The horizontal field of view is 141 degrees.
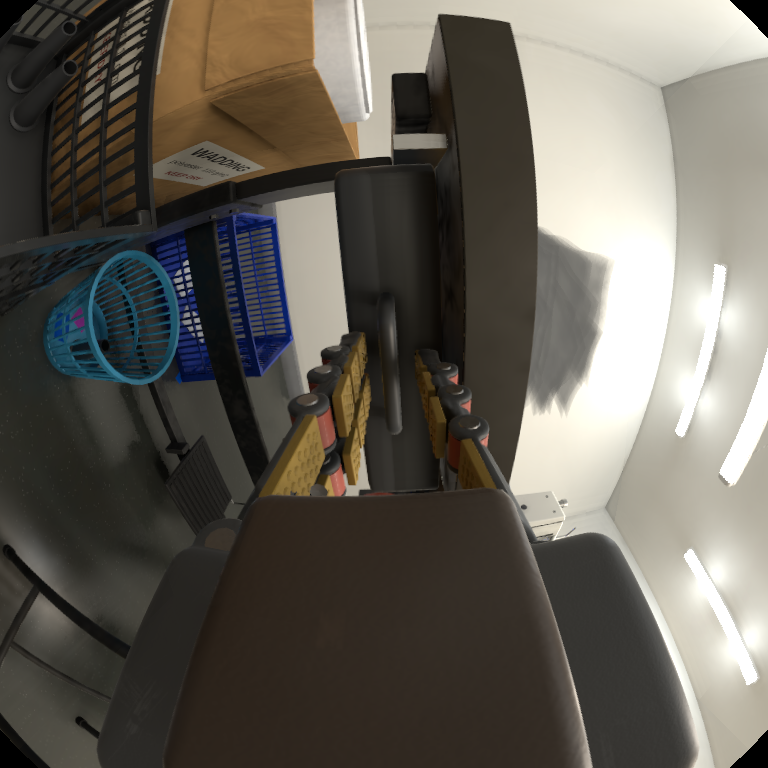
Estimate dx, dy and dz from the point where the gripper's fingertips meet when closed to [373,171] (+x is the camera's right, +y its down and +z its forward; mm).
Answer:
(-10, -121, -17)

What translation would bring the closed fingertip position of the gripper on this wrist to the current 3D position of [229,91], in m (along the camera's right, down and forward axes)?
(-0.180, -0.331, 0.041)

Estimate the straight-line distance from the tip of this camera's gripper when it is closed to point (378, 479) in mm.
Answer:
114

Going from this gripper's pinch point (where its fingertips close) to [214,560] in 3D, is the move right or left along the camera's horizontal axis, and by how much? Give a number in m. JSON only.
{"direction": "left", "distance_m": 0.035}

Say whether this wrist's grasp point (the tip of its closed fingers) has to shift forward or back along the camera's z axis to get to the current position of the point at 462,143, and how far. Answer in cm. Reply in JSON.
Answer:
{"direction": "back", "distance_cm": 5.6}

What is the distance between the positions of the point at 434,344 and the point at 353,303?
2.26 inches

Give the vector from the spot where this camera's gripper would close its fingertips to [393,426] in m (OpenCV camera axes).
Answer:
(0.002, 0.028, 0.020)

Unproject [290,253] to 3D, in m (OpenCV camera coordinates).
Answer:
(-0.499, -0.696, 1.511)

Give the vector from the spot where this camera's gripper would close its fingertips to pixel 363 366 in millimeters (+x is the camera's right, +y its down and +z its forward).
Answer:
(-15, -7, -3)

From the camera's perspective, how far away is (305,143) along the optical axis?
1.448 feet

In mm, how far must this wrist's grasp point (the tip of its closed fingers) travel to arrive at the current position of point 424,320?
48

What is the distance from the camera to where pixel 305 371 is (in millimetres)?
1815

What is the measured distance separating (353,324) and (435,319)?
0.051 m

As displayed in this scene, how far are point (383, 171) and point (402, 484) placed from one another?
230 mm

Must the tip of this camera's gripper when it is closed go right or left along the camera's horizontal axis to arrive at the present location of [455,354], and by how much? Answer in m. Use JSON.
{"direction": "right", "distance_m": 0.039}

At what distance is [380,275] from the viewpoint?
17.8 cm

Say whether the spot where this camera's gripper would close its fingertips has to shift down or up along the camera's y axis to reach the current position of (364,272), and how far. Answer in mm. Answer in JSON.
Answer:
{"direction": "up", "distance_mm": 64}

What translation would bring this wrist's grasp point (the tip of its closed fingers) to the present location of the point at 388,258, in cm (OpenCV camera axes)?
(-0.2, -7.2, 0.5)

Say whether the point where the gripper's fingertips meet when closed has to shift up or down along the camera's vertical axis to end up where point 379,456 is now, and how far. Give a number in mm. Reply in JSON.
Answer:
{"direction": "down", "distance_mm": 59}

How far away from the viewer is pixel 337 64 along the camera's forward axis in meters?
0.296
